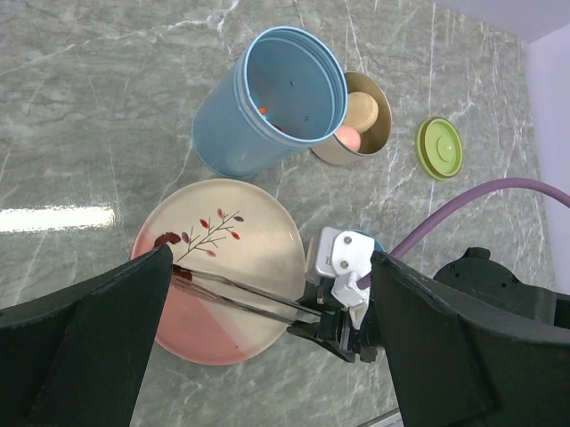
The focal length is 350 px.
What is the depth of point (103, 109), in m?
0.364
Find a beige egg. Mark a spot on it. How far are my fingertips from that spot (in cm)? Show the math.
Where the fingertips would meet: at (269, 257), depth ≈ 14.9 cm
Beige egg: at (362, 108), depth ≈ 47.9 cm
Forward = object depth - fingertip depth = 47.9 - 14.9 = 33.0 cm
Right of the fingertips ≈ 11.4 cm
Down from the fingertips ≈ -16.6 cm
Distance = sqrt(forward^2 + right^2 + down^2) = sqrt(33.0^2 + 11.4^2 + (-16.6)^2) = 38.7 cm
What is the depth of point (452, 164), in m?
0.632
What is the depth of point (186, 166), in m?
0.402
